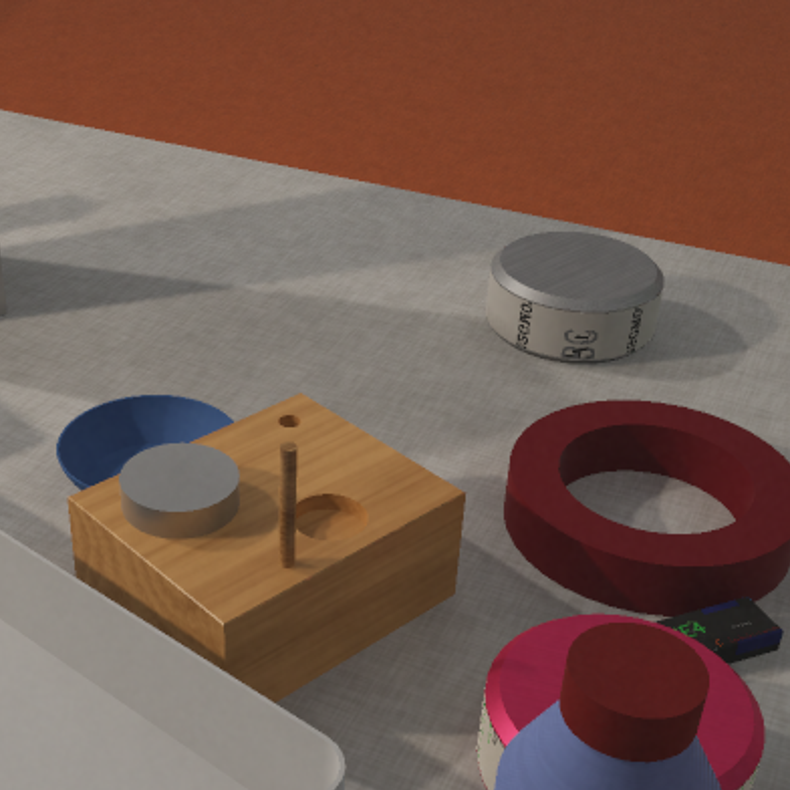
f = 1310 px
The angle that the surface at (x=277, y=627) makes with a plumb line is 0°.
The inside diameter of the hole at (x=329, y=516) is 0.027 metres.
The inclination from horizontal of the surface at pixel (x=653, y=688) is 0°.
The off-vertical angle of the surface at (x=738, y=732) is 90°.
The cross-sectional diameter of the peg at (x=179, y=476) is 0.042 metres.
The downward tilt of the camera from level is 31°.
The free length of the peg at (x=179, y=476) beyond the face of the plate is 0.012 metres.
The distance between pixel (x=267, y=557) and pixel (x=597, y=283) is 0.280 metres.
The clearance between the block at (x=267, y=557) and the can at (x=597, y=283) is 0.159 metres.
